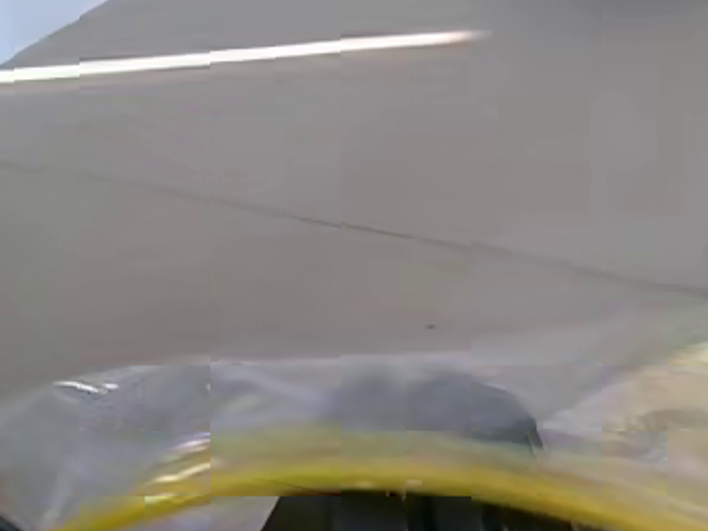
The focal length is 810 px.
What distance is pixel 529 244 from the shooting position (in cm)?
28.0

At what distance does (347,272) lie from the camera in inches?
11.50

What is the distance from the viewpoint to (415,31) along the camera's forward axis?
1.577 ft

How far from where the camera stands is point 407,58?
452 millimetres

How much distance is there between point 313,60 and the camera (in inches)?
19.19

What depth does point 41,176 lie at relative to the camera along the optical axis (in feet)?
1.503

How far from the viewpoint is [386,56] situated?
462mm

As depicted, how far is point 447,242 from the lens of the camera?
11.55 inches

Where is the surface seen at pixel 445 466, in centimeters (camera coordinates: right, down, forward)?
(0.8, 1.8, 7.1)

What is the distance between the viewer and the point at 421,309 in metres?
0.262
